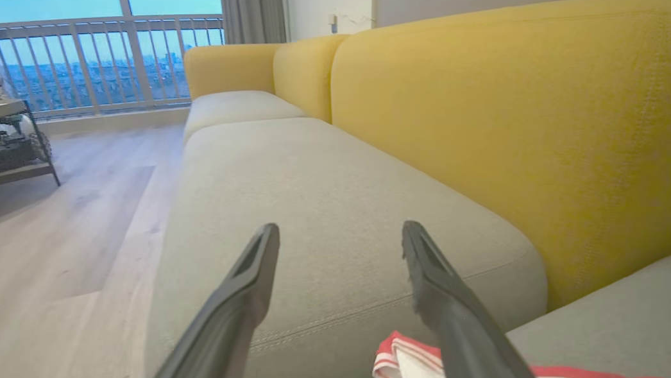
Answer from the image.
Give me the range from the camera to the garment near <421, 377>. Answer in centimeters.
23.1
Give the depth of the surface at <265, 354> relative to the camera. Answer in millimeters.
314
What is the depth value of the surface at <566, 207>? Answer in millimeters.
463
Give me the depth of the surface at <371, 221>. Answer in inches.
18.7
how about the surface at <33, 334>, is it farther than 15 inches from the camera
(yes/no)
Yes
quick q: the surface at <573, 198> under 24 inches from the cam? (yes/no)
Yes
